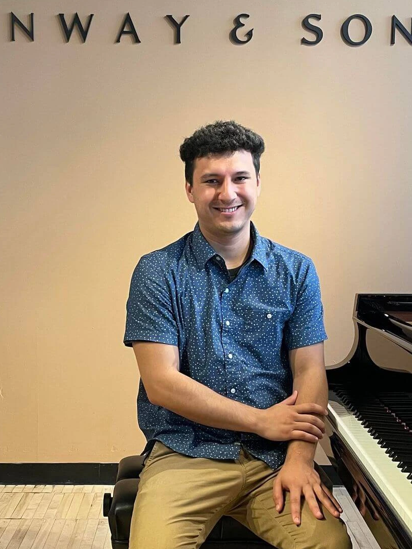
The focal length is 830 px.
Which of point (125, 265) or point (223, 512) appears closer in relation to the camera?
point (223, 512)

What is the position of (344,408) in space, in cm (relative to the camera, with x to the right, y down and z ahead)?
(39, 37, 230)

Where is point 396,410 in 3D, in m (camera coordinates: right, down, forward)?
(0.50, 0.36, 2.16)

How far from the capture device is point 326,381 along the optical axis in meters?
2.18

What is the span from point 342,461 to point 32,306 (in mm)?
1923

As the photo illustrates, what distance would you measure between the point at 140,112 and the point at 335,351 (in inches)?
53.8

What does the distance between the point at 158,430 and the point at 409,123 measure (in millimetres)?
2080

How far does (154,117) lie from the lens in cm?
362

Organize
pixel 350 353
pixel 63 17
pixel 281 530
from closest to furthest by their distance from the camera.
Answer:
1. pixel 281 530
2. pixel 350 353
3. pixel 63 17

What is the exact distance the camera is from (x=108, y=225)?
3641mm

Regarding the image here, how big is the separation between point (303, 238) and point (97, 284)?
93cm

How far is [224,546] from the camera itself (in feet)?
6.47

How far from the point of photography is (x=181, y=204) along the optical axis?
3.65 metres

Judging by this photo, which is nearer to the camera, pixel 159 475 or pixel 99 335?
pixel 159 475

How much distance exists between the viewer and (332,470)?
148 inches

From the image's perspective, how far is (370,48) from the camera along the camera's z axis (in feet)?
11.8

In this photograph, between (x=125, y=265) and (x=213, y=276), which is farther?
(x=125, y=265)

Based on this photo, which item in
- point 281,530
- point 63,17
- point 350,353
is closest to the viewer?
point 281,530

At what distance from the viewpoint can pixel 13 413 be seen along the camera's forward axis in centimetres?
370

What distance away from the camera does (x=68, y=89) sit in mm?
3596

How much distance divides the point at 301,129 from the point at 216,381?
181 centimetres

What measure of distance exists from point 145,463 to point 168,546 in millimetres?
368

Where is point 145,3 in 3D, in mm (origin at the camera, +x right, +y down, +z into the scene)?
(-258, -1142, 3572)
